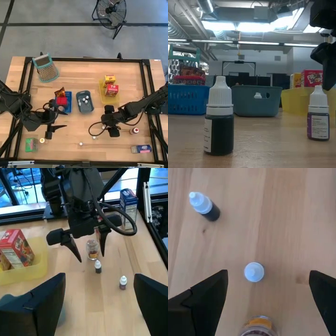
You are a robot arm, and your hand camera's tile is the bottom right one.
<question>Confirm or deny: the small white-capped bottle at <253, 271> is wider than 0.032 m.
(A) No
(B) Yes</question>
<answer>A</answer>
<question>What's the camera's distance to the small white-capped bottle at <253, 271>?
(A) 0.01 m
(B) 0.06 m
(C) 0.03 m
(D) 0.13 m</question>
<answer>D</answer>
